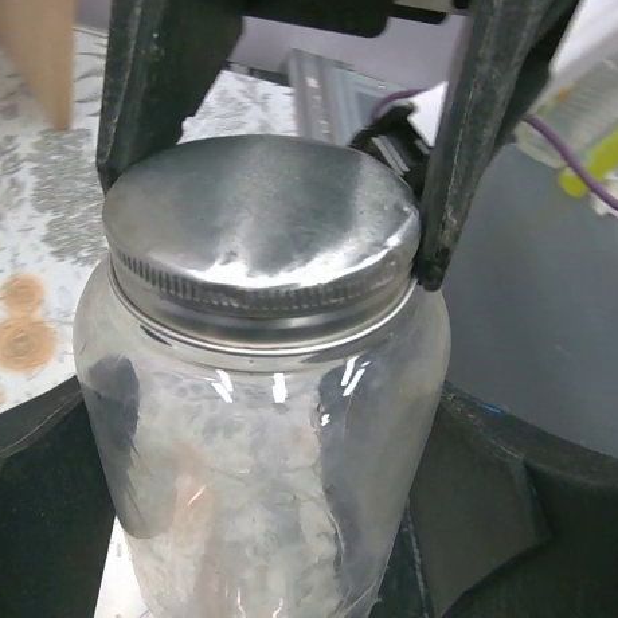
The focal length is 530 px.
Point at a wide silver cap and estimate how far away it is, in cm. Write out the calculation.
Location: (250, 235)
Edges: (109, 239), (418, 239)
Apparent span = 418 − 109 = 309 px
Physical span ≈ 4.7 cm
Depth = focal length × physical span / apparent span = 530 × 4.7 / 309 = 8.1 cm
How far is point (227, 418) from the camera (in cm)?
7.7
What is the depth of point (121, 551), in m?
0.337
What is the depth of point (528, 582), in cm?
7.0
